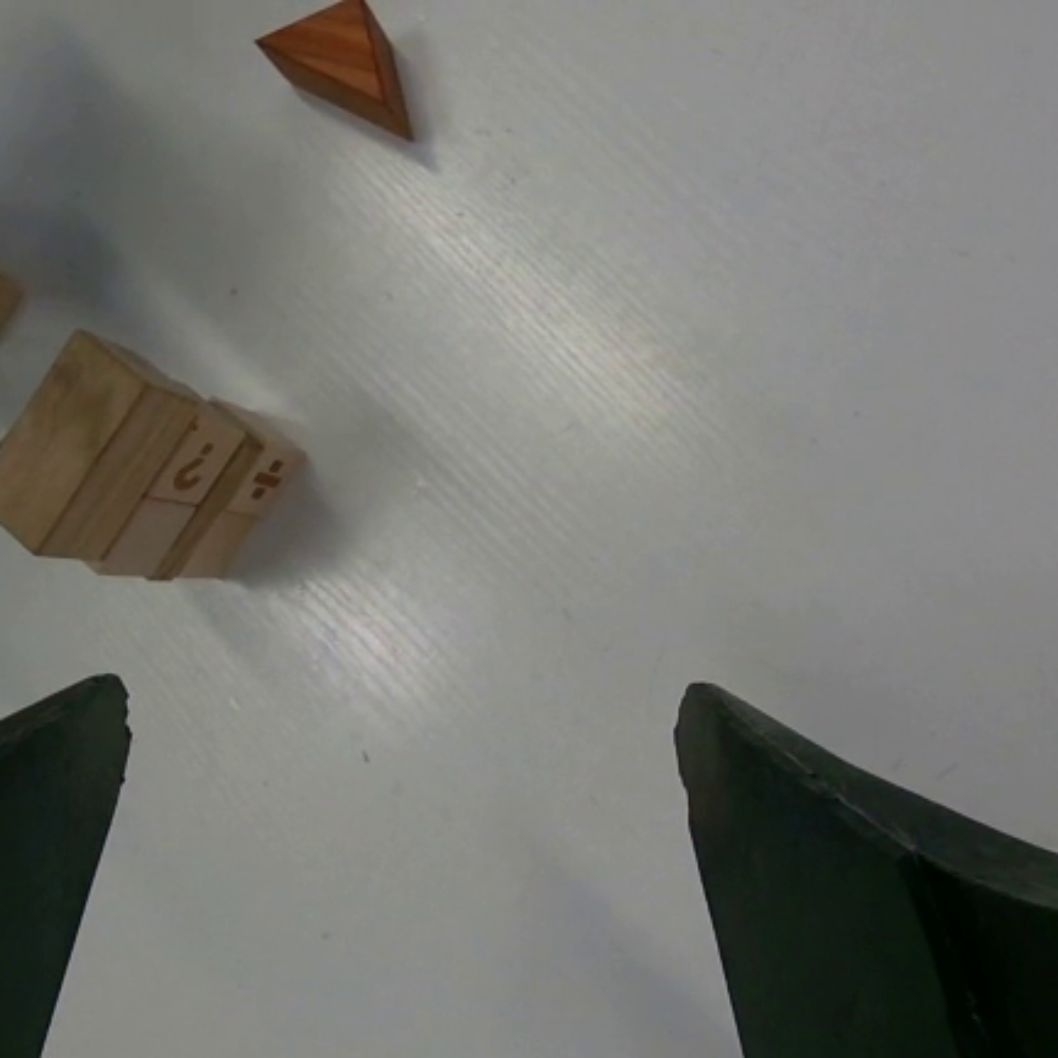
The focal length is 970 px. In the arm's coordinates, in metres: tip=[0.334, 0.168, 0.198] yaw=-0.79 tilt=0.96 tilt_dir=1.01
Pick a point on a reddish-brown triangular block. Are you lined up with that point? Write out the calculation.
Reddish-brown triangular block: at (334, 55)
Going straight down, the gripper lands at: (592, 660)
Error right in the picture ~ -0.081 m
Error up in the picture ~ 0.208 m
Picture right, in the arm's axes = (cos(yaw), sin(yaw)) = (cos(-0.79), sin(-0.79)) = (0.704, -0.710)
Picture up, in the arm's axes = (-sin(yaw), cos(yaw)) = (0.710, 0.704)
Move = error right * picture right + error up * picture up = -0.081 * (0.704, -0.710) + 0.208 * (0.710, 0.704) = (0.091, 0.204) m
Target = tip + move = (0.334, 0.168) + (0.091, 0.204) = (0.425, 0.372) m
Length of the move = sqrt(0.091**2 + 0.204**2) = 0.223 m
Lined up (within 0.02 m)? 0.223 >= 0.02, so no
